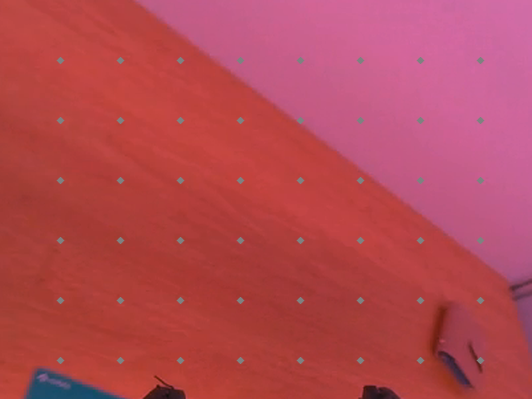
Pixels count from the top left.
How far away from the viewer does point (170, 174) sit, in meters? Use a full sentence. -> The distance between the lens and point (170, 174) is 0.44 metres.
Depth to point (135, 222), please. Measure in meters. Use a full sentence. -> The camera depth at point (135, 222) is 0.39 metres.
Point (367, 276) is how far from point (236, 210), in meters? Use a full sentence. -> Measured point to point, point (236, 210) and point (367, 276) are 0.20 metres apart.
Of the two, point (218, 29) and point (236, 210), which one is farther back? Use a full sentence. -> Of point (218, 29) and point (236, 210), the more distant from the viewpoint is point (218, 29).
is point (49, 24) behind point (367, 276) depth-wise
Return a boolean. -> false
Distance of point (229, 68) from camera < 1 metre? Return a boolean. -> true
